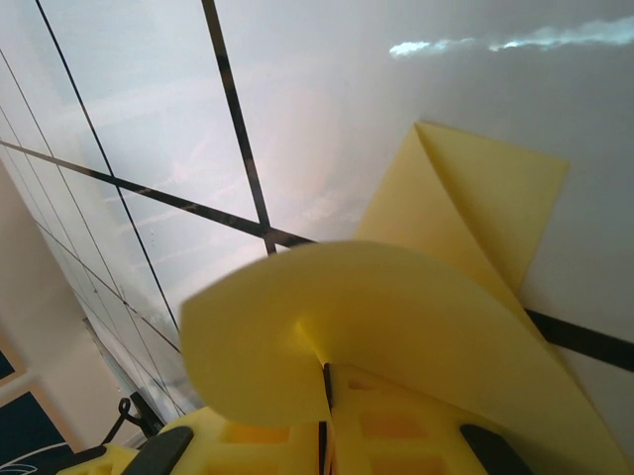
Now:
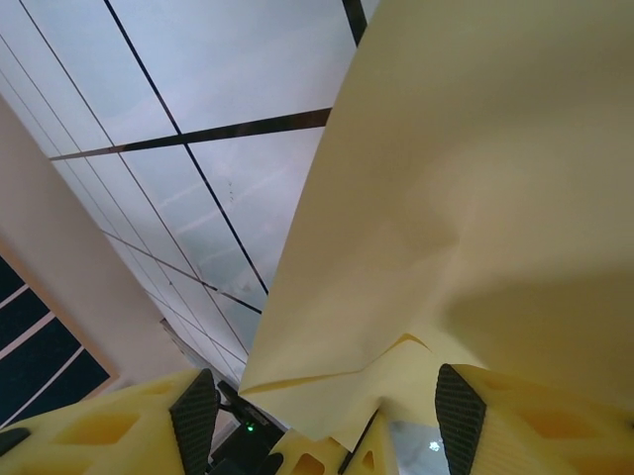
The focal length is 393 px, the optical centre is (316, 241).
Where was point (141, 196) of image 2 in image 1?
[74, 208]
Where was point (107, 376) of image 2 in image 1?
[12, 370]
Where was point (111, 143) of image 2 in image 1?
[51, 154]
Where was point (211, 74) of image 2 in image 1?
[141, 145]
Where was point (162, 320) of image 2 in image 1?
[85, 319]
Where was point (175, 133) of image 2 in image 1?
[109, 173]
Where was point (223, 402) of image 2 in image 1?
[133, 414]
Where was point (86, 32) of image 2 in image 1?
[37, 59]
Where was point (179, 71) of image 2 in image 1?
[116, 130]
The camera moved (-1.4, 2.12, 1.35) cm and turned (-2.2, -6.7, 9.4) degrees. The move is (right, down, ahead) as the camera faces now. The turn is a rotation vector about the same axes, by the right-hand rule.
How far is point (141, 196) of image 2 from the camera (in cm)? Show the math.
Match in image 1: (74, 208)
Lens distortion: small
Without the rotation = (74, 208) rotated by (2.2, 6.7, -9.4) degrees = (130, 229)
Shift in y = 229 - 196 = 33 px
Pixels from centre = 229 - 241 = -12 px
Depth = (focal length · move down - pixels from centre · move ahead) / shift = (393 · 2.12 - (-12) · 1.35) / 33 = (833.16 - (-16.2)) / 33 = 849.36 / 33 = 25.7 cm
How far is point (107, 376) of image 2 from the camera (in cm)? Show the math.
Match in image 1: (12, 370)
Lens distortion: small
Without the rotation = (12, 370) rotated by (2.2, 6.7, -9.4) degrees = (104, 385)
Shift in y = 385 - 376 = 9 px, too small to triangulate
Depth ≈ 64.1 cm
